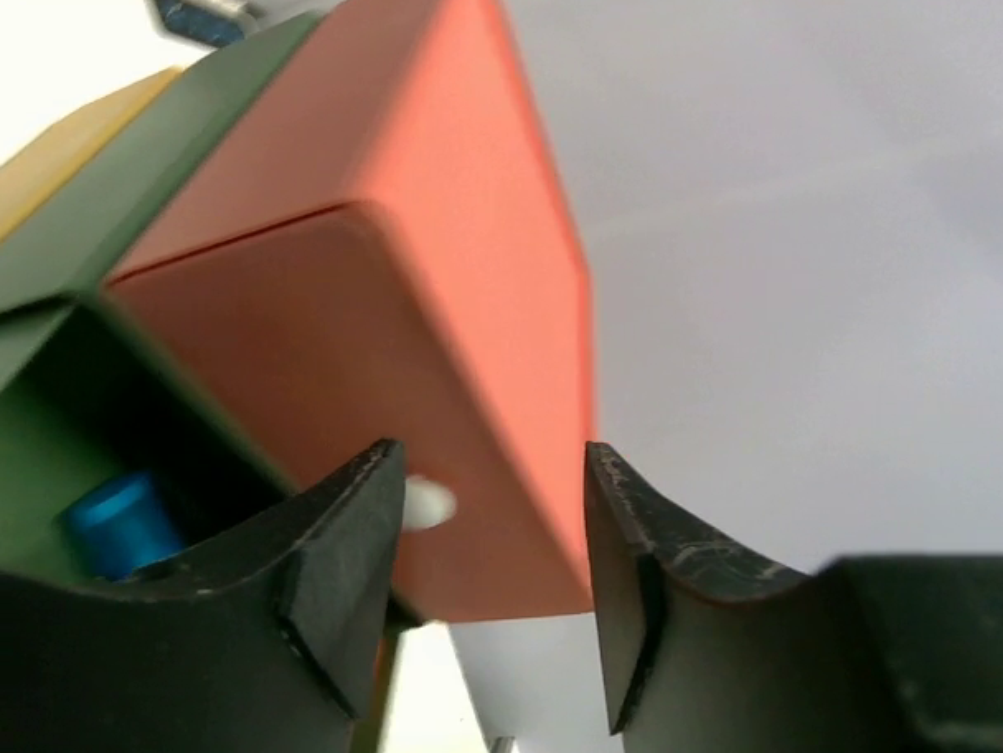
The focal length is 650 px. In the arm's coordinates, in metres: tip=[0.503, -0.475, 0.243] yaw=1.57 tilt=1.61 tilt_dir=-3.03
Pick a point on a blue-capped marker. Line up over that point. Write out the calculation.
Blue-capped marker: pixel (122, 530)
Spot straight below the gripper: (13, 558)
Error right in the picture ≈ 0.018 m
Error up in the picture ≈ 0.018 m
Picture right, in the arm's axes = (cos(yaw), sin(yaw)) = (cos(1.57), sin(1.57)) = (0.001, 1.000)
Picture up, in the arm's axes = (-sin(yaw), cos(yaw)) = (-1.000, 0.001)
Move = error right × picture right + error up × picture up = 0.018 × (0.001, 1.000) + 0.018 × (-1.000, 0.001) = (-0.018, 0.018) m
New position = tip + move = (0.503, -0.475) + (-0.018, 0.018) = (0.485, -0.457) m
Length of the move = √((-0.018)² + 0.018²) = 0.025 m
Lined up to begin with (within 0.02 m)? 0.025 ≥ 0.02, so no
